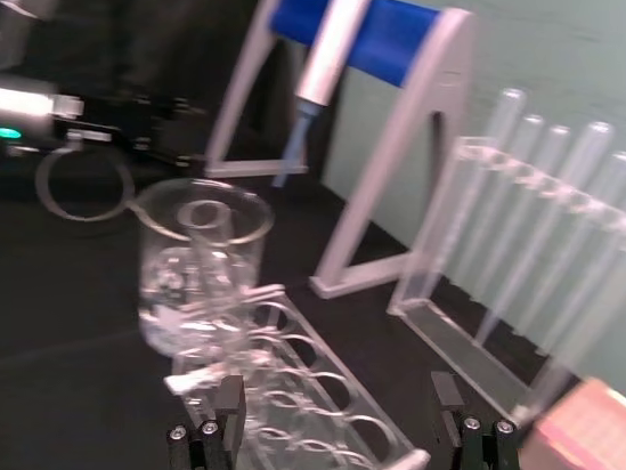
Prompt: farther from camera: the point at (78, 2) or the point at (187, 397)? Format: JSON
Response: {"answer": "point at (78, 2)"}

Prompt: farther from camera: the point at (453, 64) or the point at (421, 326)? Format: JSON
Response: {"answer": "point at (421, 326)"}

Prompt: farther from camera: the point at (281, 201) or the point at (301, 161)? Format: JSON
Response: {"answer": "point at (301, 161)"}

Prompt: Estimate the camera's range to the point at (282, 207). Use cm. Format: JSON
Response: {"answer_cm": 61.8}

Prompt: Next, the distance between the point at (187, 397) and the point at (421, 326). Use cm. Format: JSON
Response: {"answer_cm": 23.7}

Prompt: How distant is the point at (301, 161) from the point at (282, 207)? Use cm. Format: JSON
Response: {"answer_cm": 13.5}

